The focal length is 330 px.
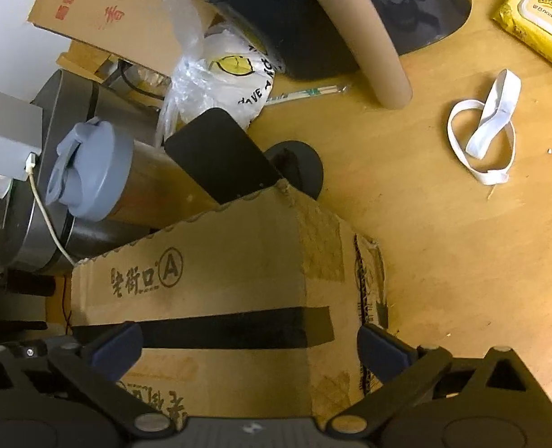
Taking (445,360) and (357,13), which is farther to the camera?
(357,13)

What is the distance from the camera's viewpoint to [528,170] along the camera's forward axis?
22.1 cm

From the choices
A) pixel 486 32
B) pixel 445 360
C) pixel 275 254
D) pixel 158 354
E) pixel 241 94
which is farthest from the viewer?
pixel 241 94

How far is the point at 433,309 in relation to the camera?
24.6 centimetres

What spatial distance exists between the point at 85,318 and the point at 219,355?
0.149 metres

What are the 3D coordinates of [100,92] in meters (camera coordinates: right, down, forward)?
(-0.217, -0.170, 0.359)

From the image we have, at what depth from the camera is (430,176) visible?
0.270 metres

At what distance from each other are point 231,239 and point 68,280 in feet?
1.991

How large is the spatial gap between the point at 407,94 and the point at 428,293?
164 millimetres

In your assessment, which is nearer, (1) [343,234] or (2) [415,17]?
(1) [343,234]

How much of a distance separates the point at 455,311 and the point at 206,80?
32.1 cm

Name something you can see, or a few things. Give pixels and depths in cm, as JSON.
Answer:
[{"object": "cardboard box", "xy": [206, 297], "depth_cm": 16.5}, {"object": "white strap", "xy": [486, 135], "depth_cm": 22.7}, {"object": "cardboard tube", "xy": [369, 45], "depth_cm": 21.0}, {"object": "wooden table", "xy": [477, 266], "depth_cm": 23.4}, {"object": "plastic bag", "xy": [215, 76], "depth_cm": 32.8}]

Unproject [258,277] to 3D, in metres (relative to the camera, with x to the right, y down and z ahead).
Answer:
(-0.008, 0.024, 0.151)

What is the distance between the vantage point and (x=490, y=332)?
0.215 meters

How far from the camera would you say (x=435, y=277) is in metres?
0.251

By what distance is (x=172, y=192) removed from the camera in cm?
30.6

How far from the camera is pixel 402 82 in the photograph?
0.241 meters

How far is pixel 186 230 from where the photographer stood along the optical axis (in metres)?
0.182
